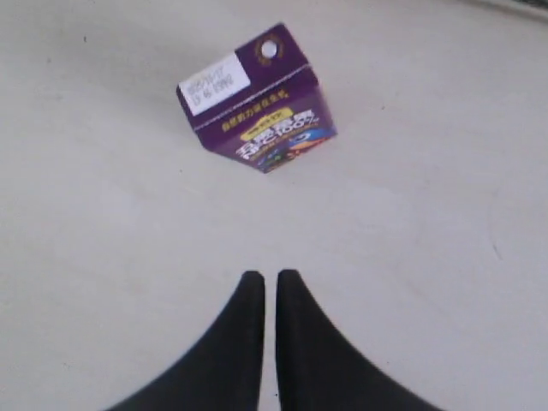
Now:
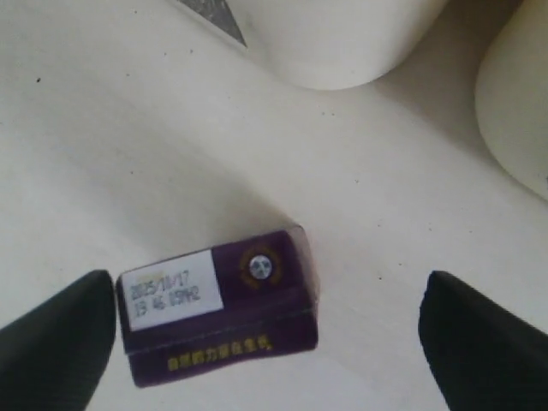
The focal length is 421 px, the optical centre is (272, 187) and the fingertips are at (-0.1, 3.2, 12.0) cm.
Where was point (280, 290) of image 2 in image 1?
[285, 60]
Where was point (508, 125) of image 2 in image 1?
out of view
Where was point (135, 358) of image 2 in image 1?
[200, 131]
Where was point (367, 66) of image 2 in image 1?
out of view
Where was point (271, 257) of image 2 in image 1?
[274, 40]
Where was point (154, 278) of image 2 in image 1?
[200, 79]
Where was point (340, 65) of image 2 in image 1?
out of view
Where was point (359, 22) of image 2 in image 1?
out of view
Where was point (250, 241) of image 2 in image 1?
[259, 37]
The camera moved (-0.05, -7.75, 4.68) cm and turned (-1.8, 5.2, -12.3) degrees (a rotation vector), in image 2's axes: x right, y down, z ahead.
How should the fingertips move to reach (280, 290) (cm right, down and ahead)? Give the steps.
Match in image 1: (285, 60)
Lens distortion: small
Without the rotation = (285, 60) rotated by (1.8, -5.2, 12.3) degrees = (275, 47)
Shift in y = 47 - 290 = -243 px
Pixels from centre = 47 - 187 = -140 px
Depth = (focal length * move down - pixels from centre * move ahead) / shift = (421 * (-7.75) - (-140) * 4.68) / (-243) = (-3262.75 - (-655.2)) / (-243) = -2607.55 / (-243) = 10.7 cm
Right of the camera = (x - centre x) * depth / focal length = (280 - 272) * 10.7 / 421 = 0.2 cm
Down from the camera = (y - centre y) * depth / focal length = (290 - 187) * 10.7 / 421 = 2.6 cm
Offset = (right, down, depth) - fingertips = (0.2, 2.6, 10.7) - (-0.1, 3.2, 12.0) = (0.3, -0.6, -1.3) cm
If I closed now, would that point be between the fingertips? yes
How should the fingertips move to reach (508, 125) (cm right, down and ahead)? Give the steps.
Match in image 1: out of view, so can't triangulate
Depth: about 15.6 cm
Right of the camera = (x - centre x) * depth / focal length = (508 - 272) * 15.6 / 421 = 8.7 cm
Down from the camera = (y - centre y) * depth / focal length = (125 - 187) * 15.6 / 421 = -2.3 cm
Offset = (right, down, depth) - fingertips = (8.7, -2.3, 15.6) - (-0.1, 3.2, 12.0) = (8.8, -5.5, 3.6) cm
If I closed now, would that point be between the fingertips? no
